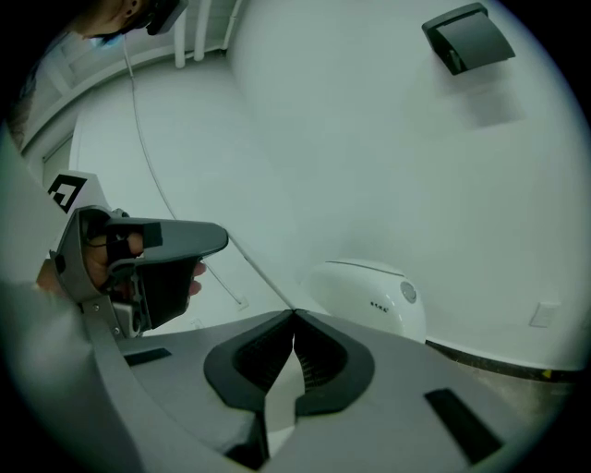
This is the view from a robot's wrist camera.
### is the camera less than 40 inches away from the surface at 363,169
Yes

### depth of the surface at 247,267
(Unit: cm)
88.6 centimetres from the camera.

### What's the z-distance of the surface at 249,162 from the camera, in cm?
The camera is 89.8 centimetres from the surface at 249,162.

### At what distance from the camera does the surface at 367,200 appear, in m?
Somewhere near 0.496 metres.

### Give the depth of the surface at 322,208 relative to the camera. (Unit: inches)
The surface at 322,208 sits about 28.8 inches away.

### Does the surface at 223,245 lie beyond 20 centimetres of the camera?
No

